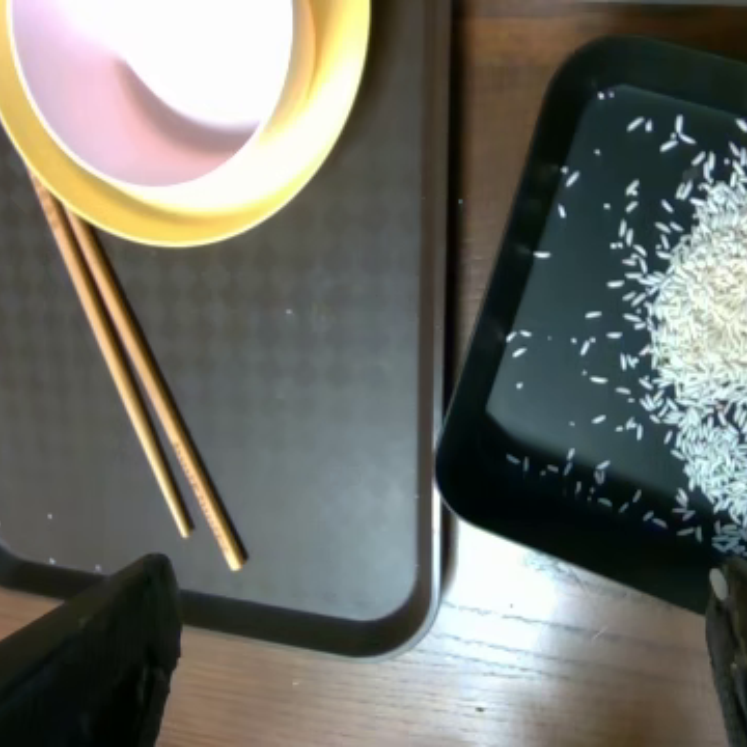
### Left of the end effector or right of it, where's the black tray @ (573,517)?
From what I can see, right.

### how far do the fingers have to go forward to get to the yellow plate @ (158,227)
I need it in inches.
9.0 in from the fingertips.

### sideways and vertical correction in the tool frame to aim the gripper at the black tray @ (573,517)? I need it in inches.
Move the gripper 2.4 in right and 4.4 in down.

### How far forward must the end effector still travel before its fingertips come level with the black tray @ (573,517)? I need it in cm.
17.2 cm.

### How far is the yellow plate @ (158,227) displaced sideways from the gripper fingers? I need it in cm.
About 12.7 cm left.

